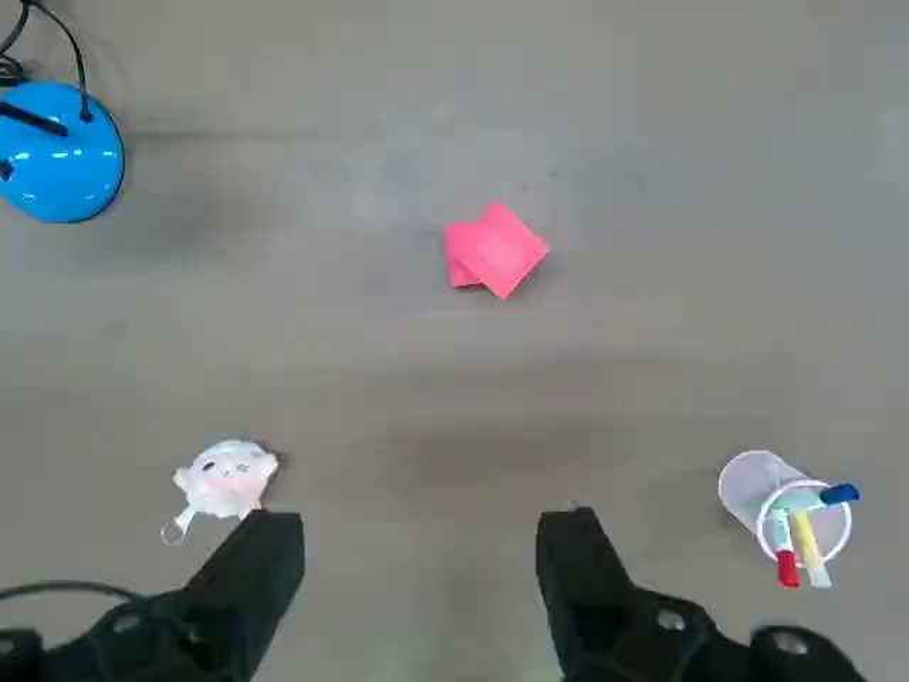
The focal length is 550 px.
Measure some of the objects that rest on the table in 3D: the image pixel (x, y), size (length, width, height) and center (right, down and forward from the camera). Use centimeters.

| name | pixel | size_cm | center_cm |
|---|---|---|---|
| white plush keychain | [229, 478] | [18.4, 7.6, 8.0] | [-27.4, 16.9, 58.8] |

